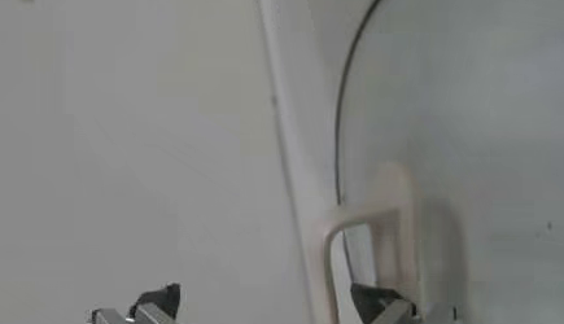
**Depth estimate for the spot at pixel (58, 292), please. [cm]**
47.2

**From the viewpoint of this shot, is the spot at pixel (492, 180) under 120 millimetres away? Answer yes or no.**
No

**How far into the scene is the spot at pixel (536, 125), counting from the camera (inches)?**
5.9

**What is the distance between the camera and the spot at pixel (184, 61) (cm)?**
49.8

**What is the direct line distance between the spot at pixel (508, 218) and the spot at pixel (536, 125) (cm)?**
3.8

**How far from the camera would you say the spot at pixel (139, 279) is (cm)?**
49.2

